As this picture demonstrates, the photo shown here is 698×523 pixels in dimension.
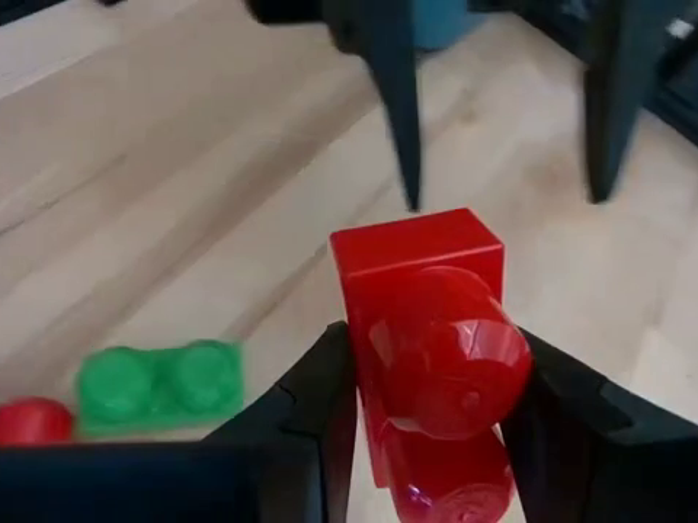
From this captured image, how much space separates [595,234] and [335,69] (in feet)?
0.712

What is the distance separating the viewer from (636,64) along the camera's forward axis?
0.120m

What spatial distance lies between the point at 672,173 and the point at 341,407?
41.0 centimetres

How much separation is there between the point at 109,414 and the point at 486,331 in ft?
0.524

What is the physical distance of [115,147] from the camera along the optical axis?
0.266 m

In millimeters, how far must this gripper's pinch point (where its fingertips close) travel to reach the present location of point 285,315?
144

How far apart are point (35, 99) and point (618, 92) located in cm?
28.8

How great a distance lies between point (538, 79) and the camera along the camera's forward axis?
1.271 feet

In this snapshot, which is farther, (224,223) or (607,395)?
(224,223)

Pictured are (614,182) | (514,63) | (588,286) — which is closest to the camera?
(614,182)

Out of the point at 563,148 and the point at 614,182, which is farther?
the point at 563,148

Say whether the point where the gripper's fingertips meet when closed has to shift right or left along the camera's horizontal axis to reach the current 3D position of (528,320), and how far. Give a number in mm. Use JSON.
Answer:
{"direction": "right", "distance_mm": 90}

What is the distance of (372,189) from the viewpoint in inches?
11.55

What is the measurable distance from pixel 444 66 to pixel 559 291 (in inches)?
7.67

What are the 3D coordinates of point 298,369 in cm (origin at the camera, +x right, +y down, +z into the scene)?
(-0.9, 1.9, 8.2)

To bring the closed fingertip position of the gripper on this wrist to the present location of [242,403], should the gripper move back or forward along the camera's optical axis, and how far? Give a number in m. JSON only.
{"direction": "forward", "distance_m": 0.100}

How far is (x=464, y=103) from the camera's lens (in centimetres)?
35.1

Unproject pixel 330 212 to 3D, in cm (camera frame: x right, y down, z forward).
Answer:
(-1.0, -2.8, 27.9)

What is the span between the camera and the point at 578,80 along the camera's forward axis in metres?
0.400

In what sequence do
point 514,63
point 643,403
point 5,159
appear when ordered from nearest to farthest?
point 643,403 → point 5,159 → point 514,63

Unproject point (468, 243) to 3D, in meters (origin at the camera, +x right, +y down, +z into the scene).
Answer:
(0.020, -0.003, 0.079)

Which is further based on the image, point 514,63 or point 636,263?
point 514,63

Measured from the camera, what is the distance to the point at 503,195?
0.317 meters

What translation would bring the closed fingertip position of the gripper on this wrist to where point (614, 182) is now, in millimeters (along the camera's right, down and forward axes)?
(55, -41, 16)

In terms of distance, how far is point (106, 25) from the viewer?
0.305m

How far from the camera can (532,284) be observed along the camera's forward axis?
0.289m

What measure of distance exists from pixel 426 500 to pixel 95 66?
0.309m
